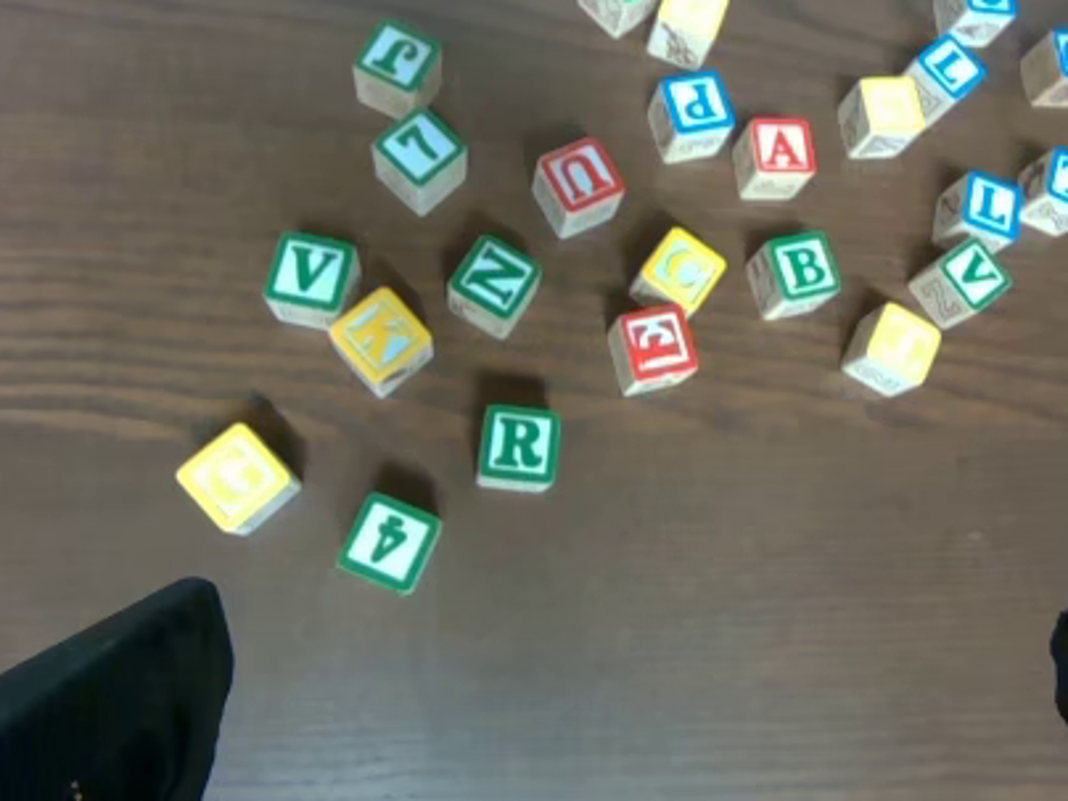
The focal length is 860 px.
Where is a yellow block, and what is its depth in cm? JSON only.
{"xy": [239, 477], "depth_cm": 31.9}
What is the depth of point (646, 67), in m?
0.440
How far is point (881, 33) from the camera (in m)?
0.479
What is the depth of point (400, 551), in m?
0.324
